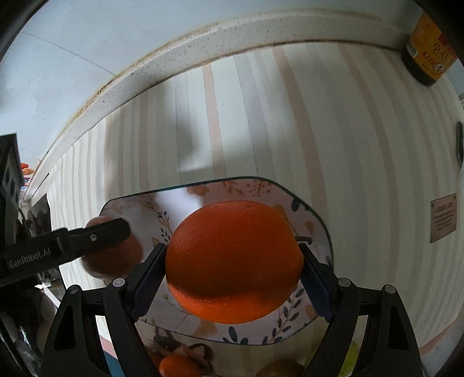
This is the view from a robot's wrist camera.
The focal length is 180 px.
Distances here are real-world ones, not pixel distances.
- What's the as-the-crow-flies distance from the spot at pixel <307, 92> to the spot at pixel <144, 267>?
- Approximately 0.191 m
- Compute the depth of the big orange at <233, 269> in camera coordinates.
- Approximately 0.073 m
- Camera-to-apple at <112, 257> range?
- Approximately 0.117 m
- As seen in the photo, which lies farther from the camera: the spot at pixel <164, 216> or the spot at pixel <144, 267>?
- The spot at pixel <164, 216>
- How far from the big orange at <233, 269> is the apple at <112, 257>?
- Approximately 0.109 m
